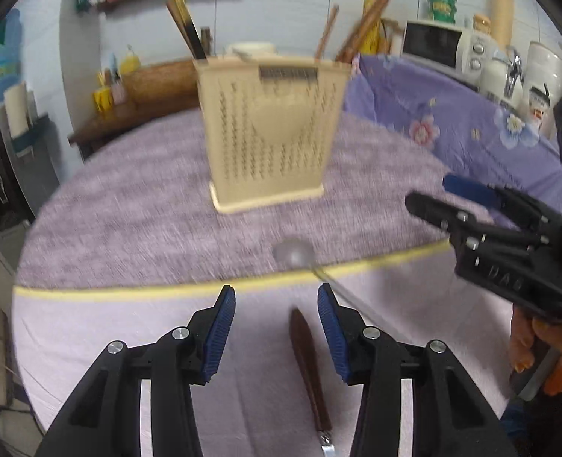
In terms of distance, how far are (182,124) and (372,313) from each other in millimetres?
503

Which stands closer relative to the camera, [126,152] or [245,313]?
[245,313]

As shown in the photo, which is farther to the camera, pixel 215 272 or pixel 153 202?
pixel 153 202

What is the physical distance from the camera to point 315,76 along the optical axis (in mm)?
168

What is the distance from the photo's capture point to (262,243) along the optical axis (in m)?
0.218

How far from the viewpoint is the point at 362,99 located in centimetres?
79.4

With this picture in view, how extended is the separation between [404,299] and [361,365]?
0.483 feet

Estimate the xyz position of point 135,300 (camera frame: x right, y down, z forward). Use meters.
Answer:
(-0.124, 0.061, 0.161)

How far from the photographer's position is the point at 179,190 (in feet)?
0.887

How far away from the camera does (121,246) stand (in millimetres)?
200

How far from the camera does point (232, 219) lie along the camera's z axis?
0.782 ft

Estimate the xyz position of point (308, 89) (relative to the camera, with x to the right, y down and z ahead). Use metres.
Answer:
(0.025, -0.122, 0.176)

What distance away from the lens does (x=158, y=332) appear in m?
0.146

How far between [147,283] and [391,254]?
0.773 ft

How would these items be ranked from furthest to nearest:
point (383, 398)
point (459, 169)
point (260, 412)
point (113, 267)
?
1. point (459, 169)
2. point (113, 267)
3. point (260, 412)
4. point (383, 398)

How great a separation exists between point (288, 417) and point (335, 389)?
0.037 meters

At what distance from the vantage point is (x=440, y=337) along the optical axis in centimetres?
15.0

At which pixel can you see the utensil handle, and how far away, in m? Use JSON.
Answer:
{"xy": [308, 366], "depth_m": 0.136}

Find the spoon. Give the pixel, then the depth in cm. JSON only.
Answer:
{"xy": [294, 254], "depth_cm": 21.1}
